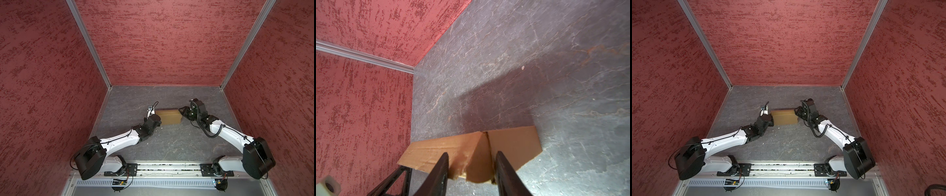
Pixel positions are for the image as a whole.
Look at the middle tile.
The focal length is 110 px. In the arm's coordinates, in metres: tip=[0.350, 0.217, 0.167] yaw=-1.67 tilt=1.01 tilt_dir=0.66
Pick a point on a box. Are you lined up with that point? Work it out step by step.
Box: pixel (434, 149)
Going straight down, the gripper lands at: (469, 157)
Error right in the image ≈ -0.065 m
Error up in the image ≈ -0.004 m
Image right, in the arm's axes = (cos(yaw), sin(yaw)) = (cos(-1.67), sin(-1.67)) = (-0.099, -0.995)
Image up, in the arm's axes = (-sin(yaw), cos(yaw)) = (0.995, -0.099)
Move = error right × image right + error up × image up = -0.065 × (-0.099, -0.995) + (-0.004) × (0.995, -0.099) = (0.002, 0.065) m
New position = tip + move = (0.350, 0.217) + (0.002, 0.065) = (0.352, 0.282) m
Distance to move = √(0.002² + 0.065²) = 0.065 m
Lined up (within 0.02 m)? 0.065 ≥ 0.02, so no
